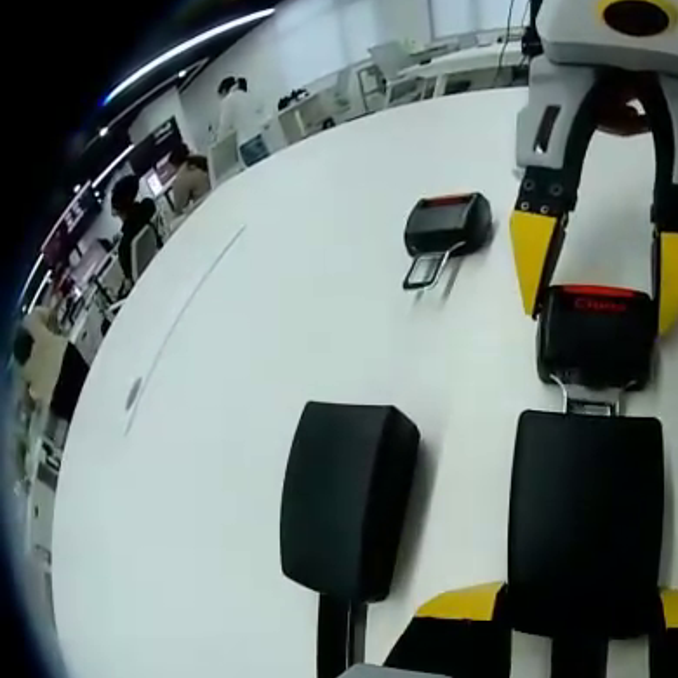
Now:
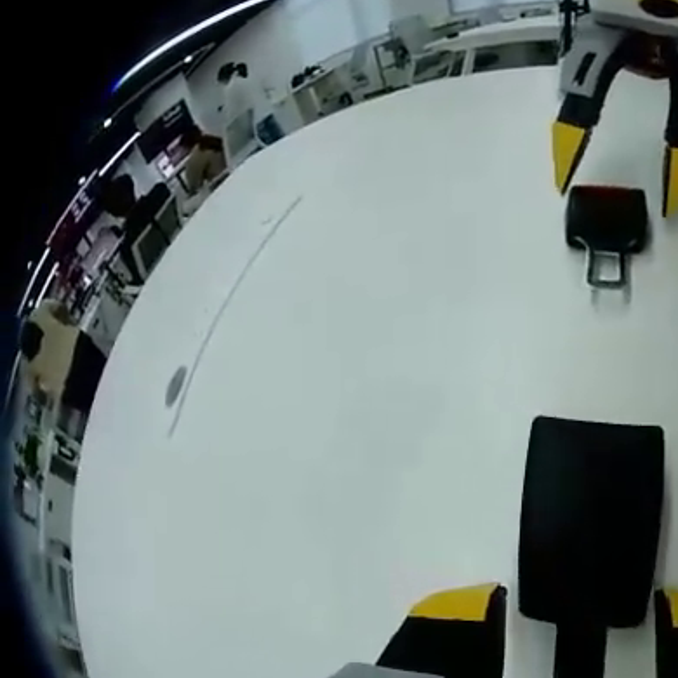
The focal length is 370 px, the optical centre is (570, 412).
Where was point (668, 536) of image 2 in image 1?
[429, 516]
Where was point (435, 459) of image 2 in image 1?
[271, 439]
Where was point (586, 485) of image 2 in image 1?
[325, 449]
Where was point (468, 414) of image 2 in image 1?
[298, 402]
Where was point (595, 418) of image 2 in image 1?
[386, 402]
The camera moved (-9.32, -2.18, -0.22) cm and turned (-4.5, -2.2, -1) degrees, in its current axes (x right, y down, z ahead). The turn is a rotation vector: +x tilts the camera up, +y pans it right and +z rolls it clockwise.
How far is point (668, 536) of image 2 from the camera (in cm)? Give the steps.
Match in image 1: (429, 516)
Lens distortion: too large to triangulate
Estimated depth ≈ 14.5 cm
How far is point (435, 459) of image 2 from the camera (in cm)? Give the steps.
Match in image 1: (271, 439)
Lens distortion: too large to triangulate
Estimated depth ≈ 15.9 cm
